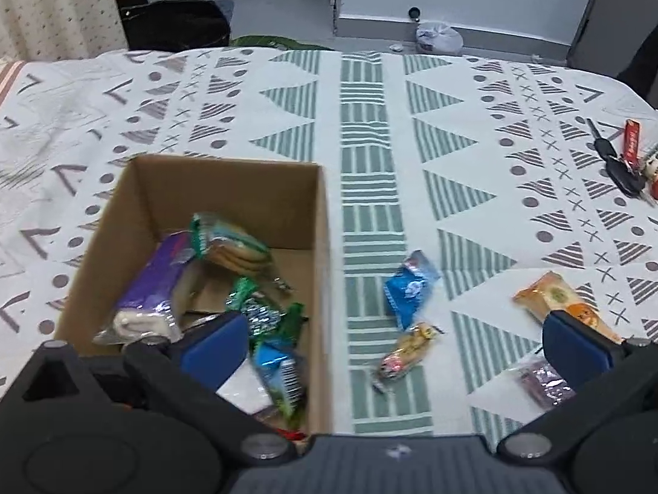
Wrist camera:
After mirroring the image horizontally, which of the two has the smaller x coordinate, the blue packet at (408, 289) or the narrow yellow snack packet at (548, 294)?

the narrow yellow snack packet

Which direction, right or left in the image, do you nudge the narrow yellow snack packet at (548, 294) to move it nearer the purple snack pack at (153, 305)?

left

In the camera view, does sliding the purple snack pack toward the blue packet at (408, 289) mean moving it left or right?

right

